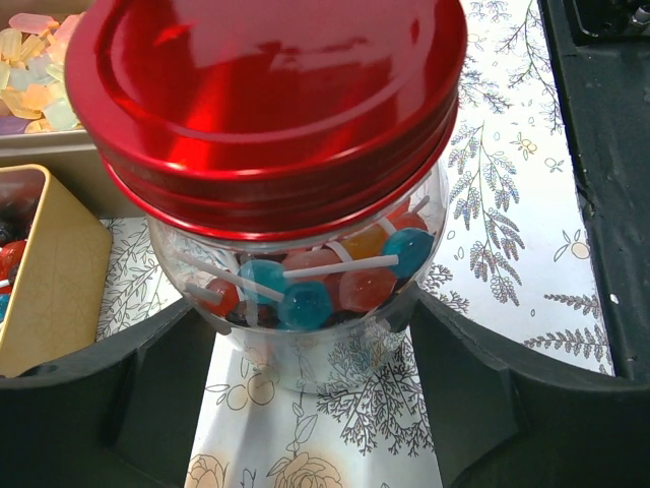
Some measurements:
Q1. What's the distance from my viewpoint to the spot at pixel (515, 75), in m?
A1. About 0.239 metres.

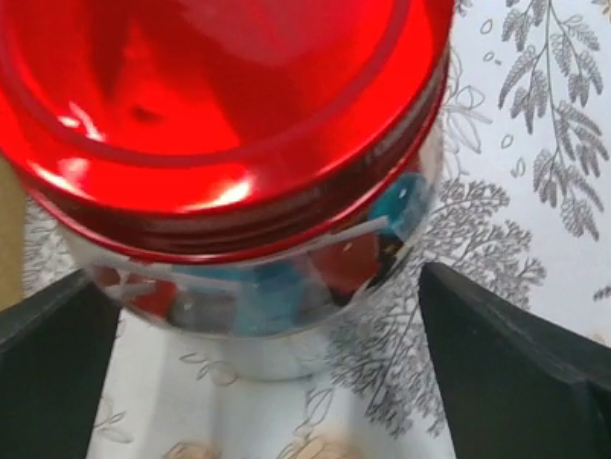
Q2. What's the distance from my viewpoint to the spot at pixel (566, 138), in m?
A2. About 0.207 metres.

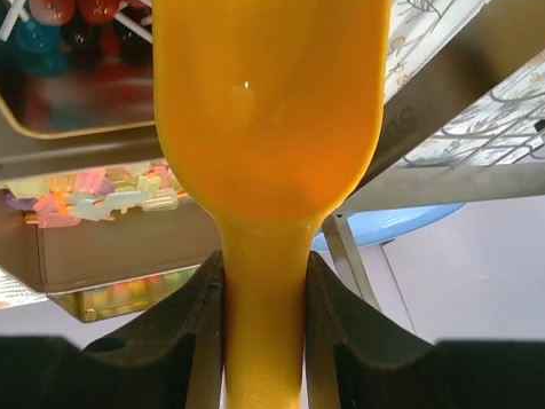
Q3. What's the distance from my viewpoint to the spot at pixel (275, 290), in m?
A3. About 0.116 metres.

